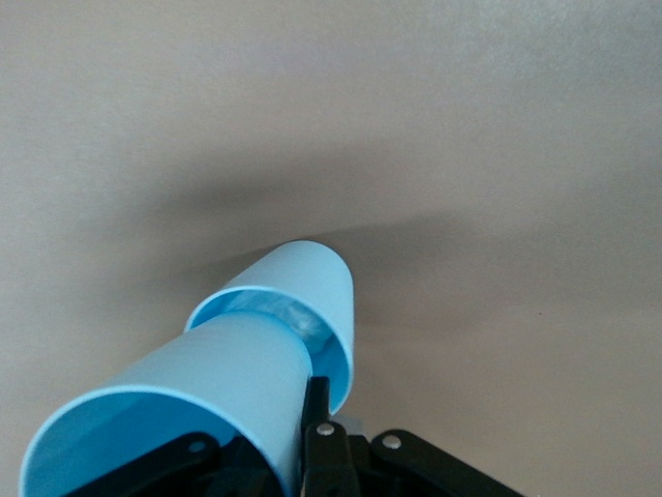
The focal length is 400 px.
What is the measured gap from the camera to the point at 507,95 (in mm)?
192

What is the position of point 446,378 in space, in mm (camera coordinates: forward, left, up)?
(258, -73, -83)

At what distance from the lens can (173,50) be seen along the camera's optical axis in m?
0.205

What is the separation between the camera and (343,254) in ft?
0.775

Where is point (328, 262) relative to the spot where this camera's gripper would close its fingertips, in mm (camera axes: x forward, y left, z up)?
(49, -8, 53)

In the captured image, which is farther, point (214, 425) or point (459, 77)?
point (459, 77)

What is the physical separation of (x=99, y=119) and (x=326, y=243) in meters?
0.144

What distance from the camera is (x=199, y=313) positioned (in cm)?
18.3

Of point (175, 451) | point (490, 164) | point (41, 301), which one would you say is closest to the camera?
point (175, 451)

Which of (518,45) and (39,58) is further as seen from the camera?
(39,58)

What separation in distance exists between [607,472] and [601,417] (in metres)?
0.047

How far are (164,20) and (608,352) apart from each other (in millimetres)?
304

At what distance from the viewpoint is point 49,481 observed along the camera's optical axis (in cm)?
11.8

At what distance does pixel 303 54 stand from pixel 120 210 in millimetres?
141

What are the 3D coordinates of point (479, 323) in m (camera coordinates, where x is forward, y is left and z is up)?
(0.240, -0.088, -0.044)

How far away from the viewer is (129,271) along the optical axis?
9.99 inches

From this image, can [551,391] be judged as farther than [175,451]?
Yes

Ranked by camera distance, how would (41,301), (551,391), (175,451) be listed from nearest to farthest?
1. (175,451)
2. (551,391)
3. (41,301)

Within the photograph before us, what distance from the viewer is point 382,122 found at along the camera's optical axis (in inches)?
8.11

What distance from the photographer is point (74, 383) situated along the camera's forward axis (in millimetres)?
291

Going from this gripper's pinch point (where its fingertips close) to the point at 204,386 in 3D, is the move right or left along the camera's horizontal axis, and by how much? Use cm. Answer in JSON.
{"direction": "left", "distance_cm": 2.4}

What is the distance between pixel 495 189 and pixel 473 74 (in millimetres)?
59

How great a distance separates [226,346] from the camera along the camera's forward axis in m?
0.129

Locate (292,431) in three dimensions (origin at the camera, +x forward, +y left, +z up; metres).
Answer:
(0.122, 0.013, -0.056)

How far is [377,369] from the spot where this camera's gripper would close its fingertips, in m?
0.108

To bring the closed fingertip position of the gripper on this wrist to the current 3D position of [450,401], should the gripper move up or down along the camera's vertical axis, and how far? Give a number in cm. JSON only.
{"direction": "down", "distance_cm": 4.0}

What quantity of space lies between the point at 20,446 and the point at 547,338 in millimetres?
404
